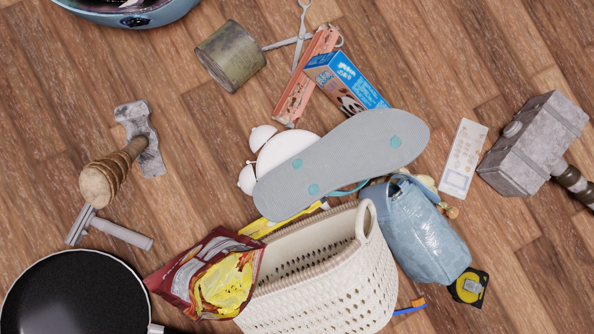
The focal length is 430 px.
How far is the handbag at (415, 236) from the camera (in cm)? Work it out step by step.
Opposite edges: (391, 176), (454, 281)
Actual span ≈ 19.1 cm
Span in pixels = √((454 − 391)² + (281 − 176)²) = 122 px
Depth = focal length × actual span ÷ span in pixels = 430 × 19.1 ÷ 122 = 67.3 cm
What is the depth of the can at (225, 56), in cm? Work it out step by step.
Opposite edges: (212, 33), (250, 78)
Actual span ≈ 9.2 cm
Span in pixels = √((250 − 212)² + (78 − 33)²) = 59 px
Depth = focal length × actual span ÷ span in pixels = 430 × 9.2 ÷ 59 = 67.1 cm
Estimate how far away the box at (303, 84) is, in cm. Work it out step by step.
Opposite edges: (332, 25), (281, 123)
Actual span ≈ 18.0 cm
Span in pixels = √((332 − 281)² + (123 − 25)²) = 110 px
Depth = focal length × actual span ÷ span in pixels = 430 × 18.0 ÷ 110 = 70.4 cm
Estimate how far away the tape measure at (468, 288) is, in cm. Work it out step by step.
Opposite edges: (447, 286), (484, 296)
Actual span ≈ 6.3 cm
Span in pixels = √((484 − 447)² + (296 − 286)²) = 38 px
Depth = focal length × actual span ÷ span in pixels = 430 × 6.3 ÷ 38 = 71.3 cm
